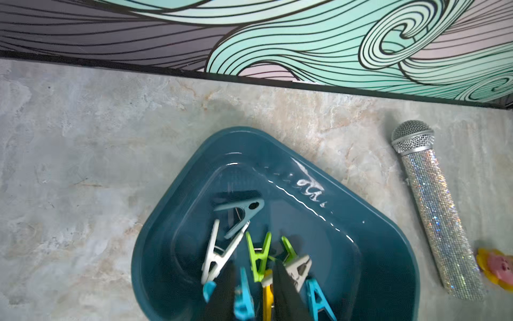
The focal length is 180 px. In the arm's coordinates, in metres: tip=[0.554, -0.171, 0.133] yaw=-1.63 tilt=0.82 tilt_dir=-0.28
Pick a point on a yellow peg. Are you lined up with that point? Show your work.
Yellow peg: at (267, 297)
Going straight down, the gripper lands at: (231, 246)
Error right in the picture ≈ 0.042 m
Error up in the picture ≈ -0.051 m
Picture right, in the arm's axes = (cos(yaw), sin(yaw)) = (cos(-1.63), sin(-1.63)) = (-0.059, -0.998)
Picture up, in the arm's axes = (-sin(yaw), cos(yaw)) = (0.998, -0.059)
Move = error right × picture right + error up × picture up = 0.042 × (-0.059, -0.998) + (-0.051) × (0.998, -0.059) = (-0.053, -0.039) m
Goal = tip + move = (0.554, -0.171) + (-0.053, -0.039) = (0.501, -0.210) m
Length of the move = √((-0.053)² + (-0.039)²) = 0.066 m
Lined up (within 0.02 m)? 0.066 ≥ 0.02, so no
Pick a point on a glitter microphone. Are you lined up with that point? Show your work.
Glitter microphone: at (436, 217)
Going straight down, the gripper lands at: (231, 246)
Error right in the picture ≈ 0.283 m
Error up in the picture ≈ 0.029 m
Picture right, in the arm's axes = (cos(yaw), sin(yaw)) = (cos(-1.63), sin(-1.63)) = (-0.059, -0.998)
Picture up, in the arm's axes = (-sin(yaw), cos(yaw)) = (0.998, -0.059)
Move = error right × picture right + error up × picture up = 0.283 × (-0.059, -0.998) + 0.029 × (0.998, -0.059) = (0.012, -0.284) m
Goal = tip + move = (0.554, -0.171) + (0.012, -0.284) = (0.566, -0.455) m
Length of the move = √(0.012² + (-0.284)²) = 0.284 m
Lined up (within 0.02 m)? 0.284 ≥ 0.02, so no
